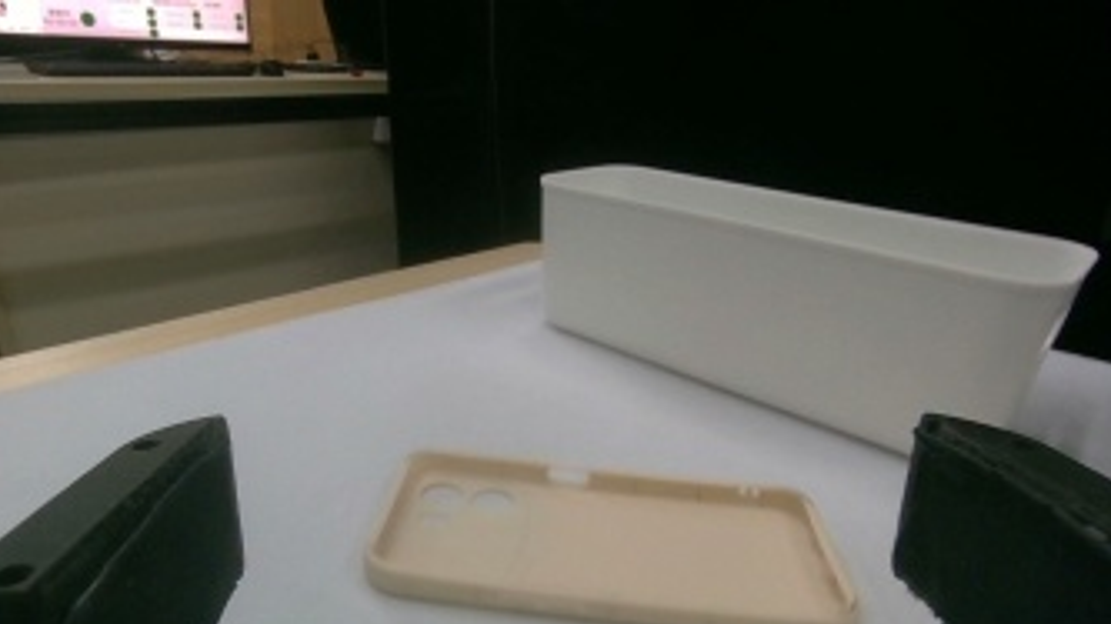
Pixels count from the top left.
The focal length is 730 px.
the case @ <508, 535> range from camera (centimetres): 28
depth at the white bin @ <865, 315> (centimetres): 33
